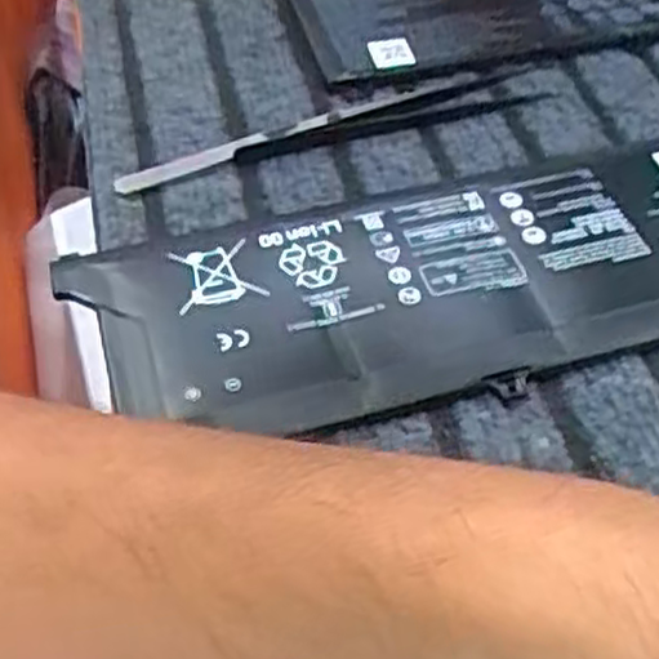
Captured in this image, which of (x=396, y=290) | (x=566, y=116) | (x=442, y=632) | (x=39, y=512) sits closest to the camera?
(x=442, y=632)

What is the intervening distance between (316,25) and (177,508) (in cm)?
29.1

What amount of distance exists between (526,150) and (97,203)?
6.40 inches

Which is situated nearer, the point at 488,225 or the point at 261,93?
the point at 488,225

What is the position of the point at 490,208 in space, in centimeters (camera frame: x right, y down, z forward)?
(5.6, -4.2, 34.0)

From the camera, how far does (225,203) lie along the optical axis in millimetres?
350

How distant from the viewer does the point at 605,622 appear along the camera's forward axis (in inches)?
6.26

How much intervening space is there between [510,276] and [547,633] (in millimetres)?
172

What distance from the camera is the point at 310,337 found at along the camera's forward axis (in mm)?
302

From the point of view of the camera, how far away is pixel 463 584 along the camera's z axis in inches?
6.59

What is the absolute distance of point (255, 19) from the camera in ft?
1.416

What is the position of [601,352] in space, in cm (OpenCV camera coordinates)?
(8.4, 0.7, 30.1)

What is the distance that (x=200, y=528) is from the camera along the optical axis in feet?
0.599

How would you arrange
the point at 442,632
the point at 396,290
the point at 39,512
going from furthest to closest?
1. the point at 396,290
2. the point at 39,512
3. the point at 442,632

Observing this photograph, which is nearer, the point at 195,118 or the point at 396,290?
the point at 396,290

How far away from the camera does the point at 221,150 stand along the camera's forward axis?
36.7cm

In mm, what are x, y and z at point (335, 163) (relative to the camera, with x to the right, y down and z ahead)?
(2, -62, 363)

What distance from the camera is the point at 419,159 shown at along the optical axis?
1.195 feet

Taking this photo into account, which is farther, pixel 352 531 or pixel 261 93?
pixel 261 93

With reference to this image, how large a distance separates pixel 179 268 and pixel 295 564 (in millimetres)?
164

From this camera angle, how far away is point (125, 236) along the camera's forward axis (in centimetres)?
34.1

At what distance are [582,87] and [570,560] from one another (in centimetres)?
27.4

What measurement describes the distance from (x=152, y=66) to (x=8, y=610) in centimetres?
27.2
